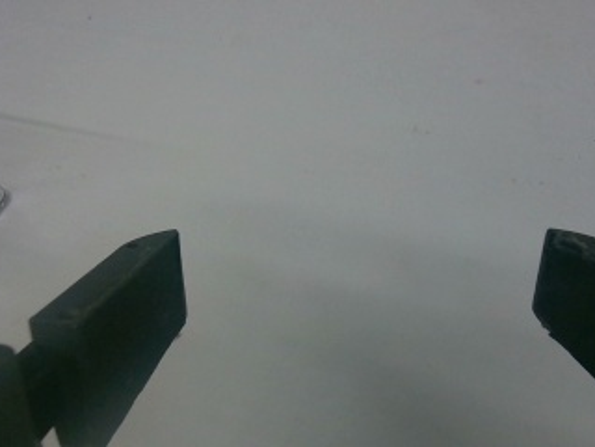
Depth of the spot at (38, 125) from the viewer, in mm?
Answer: 224 mm
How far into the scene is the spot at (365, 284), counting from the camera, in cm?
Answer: 15.7 cm
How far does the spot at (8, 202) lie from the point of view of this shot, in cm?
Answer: 19.6 cm
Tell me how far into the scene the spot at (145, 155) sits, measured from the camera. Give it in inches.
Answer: 8.1 in
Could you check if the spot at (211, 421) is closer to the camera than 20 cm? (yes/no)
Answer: yes
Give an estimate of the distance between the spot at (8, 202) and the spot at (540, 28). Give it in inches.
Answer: 12.0 in
